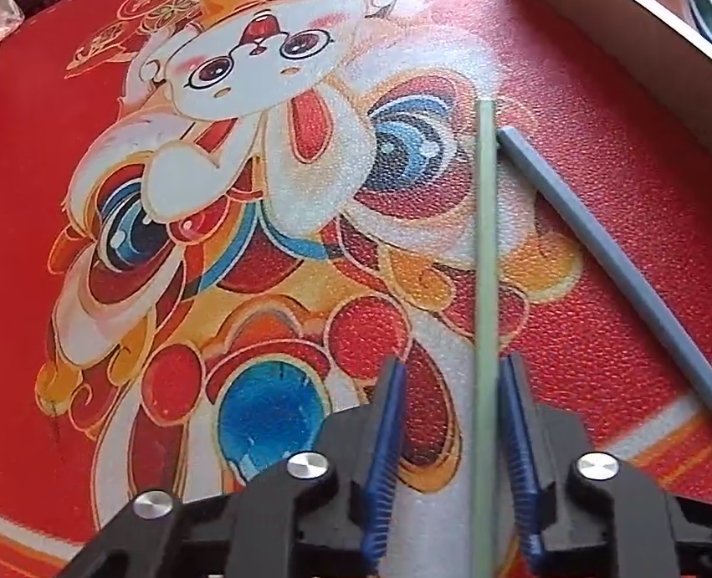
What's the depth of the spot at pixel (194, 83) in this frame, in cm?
about 25.1 cm
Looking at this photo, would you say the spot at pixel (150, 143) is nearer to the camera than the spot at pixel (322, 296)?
no
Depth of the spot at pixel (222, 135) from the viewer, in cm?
about 21.7 cm
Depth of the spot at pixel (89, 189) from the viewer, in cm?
about 22.4 cm
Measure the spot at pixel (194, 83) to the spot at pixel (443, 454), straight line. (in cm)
about 22.4 cm
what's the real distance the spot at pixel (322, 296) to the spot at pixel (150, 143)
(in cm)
about 13.5 cm
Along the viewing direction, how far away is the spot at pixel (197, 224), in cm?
about 19.0 cm
